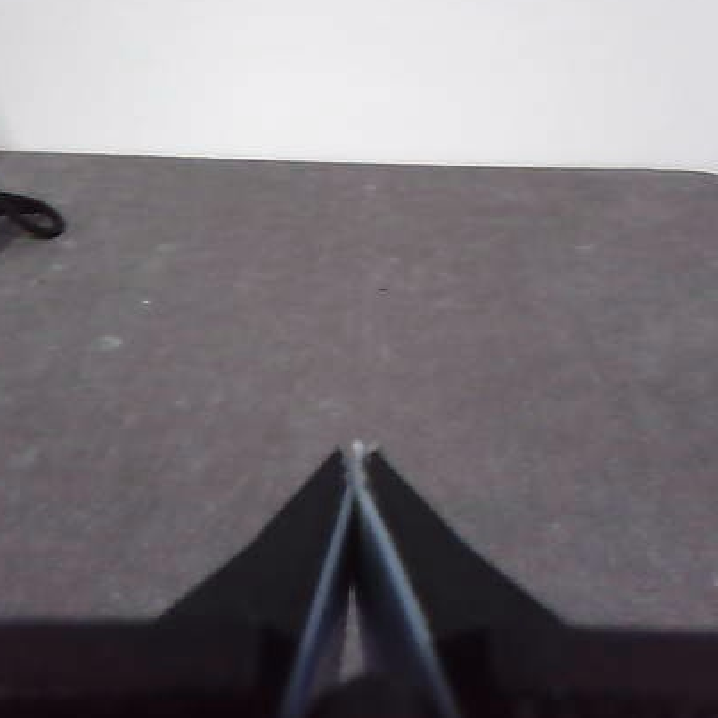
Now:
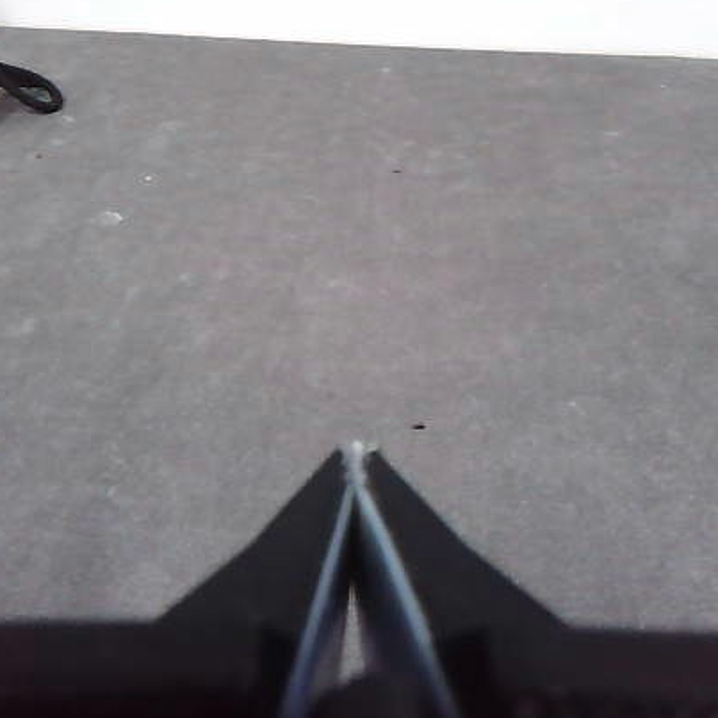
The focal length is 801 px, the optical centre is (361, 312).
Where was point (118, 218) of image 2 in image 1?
[117, 343]
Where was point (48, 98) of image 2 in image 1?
[50, 224]
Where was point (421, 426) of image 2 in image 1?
hidden
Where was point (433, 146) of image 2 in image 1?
[418, 264]
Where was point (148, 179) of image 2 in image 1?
[146, 302]
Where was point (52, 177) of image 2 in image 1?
[54, 302]
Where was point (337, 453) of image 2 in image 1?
on the gripper
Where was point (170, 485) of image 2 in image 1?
hidden
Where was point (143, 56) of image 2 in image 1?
[141, 178]
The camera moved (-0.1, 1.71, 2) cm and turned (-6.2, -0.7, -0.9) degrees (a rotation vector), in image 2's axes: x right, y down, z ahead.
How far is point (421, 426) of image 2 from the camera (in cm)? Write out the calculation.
Same point in image 1: hidden, so can't triangulate
Depth by eye ≈ 31.4 cm
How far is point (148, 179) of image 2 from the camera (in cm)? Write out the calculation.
Same point in image 1: (146, 302)
Lens distortion: small
With the camera's turn undone = (146, 302) rotated by (6.2, 0.7, 0.9) degrees = (156, 212)
Parallax in y = 212 - 179 = 33 px
Pixels from centre = 212 - 312 = -100 px
Depth = (focal length * move down - pixels from centre * move ahead) / parallax = (801 * 1.71 - (-100) * 2) / 33 = (1369.71 - (-200)) / 33 = 1569.71 / 33 = 47.6 cm
